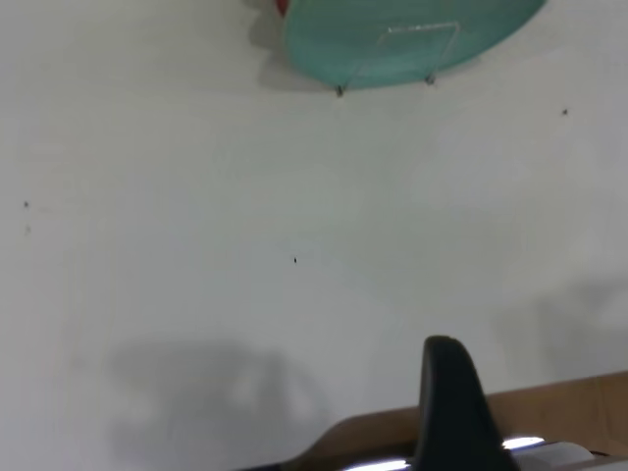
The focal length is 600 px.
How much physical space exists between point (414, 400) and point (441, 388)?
40.7 centimetres

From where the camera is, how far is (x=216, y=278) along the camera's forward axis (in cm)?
48.3

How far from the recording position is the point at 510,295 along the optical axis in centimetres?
51.6

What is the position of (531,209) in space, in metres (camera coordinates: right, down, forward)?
(0.185, -0.029, 0.531)

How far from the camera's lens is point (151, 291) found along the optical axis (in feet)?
1.559

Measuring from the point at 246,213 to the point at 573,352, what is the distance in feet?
0.988

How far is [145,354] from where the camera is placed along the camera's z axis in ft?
1.536

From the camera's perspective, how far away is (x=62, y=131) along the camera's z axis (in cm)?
48.4

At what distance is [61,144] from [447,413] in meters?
0.461

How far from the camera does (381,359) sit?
19.38 inches

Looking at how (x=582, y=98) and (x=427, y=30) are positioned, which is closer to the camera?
(x=427, y=30)

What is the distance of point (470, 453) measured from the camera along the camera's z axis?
8.5cm

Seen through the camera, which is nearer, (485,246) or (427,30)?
(427,30)

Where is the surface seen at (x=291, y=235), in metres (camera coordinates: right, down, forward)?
(-0.024, -0.006, 0.497)

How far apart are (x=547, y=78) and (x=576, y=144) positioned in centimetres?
6.7

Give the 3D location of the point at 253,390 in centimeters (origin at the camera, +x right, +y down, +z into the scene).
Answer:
(-5.3, 11.7, 47.5)

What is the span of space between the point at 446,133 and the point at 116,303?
0.312 m

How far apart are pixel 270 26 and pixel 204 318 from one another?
0.255 m

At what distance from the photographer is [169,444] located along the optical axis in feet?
1.515

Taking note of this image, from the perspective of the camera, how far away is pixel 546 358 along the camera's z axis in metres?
0.512
